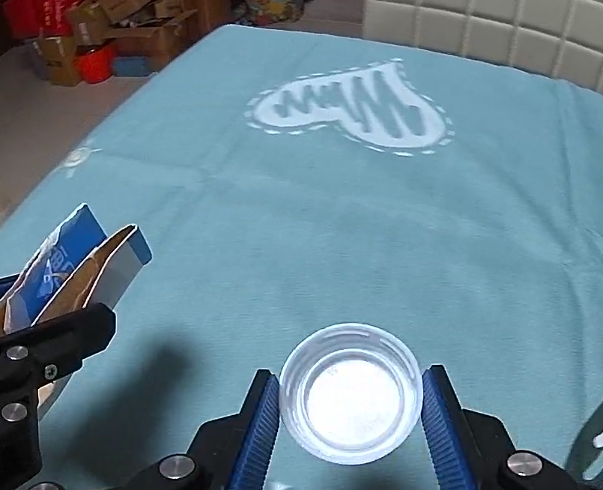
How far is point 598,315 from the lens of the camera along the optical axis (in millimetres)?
222

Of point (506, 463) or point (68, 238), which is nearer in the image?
point (506, 463)

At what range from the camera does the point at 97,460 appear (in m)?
0.19

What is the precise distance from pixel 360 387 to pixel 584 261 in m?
0.20

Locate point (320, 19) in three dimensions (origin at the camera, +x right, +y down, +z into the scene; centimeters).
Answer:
(8.3, -131.4, 246.4)

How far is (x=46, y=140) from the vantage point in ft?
5.96

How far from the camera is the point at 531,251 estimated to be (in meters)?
0.26

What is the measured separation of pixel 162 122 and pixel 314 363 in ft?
1.00

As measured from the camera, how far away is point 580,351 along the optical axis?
0.21 meters

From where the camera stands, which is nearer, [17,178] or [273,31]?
[273,31]

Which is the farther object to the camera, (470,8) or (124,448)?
(470,8)

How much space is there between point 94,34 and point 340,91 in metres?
2.12

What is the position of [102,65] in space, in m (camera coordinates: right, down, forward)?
(-1.035, -0.918, 2.086)

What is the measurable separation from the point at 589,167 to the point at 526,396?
0.21 m

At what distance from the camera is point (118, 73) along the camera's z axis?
7.030ft

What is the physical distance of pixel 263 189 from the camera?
305mm

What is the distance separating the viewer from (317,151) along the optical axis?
328 mm

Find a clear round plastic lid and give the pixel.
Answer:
(350, 402)
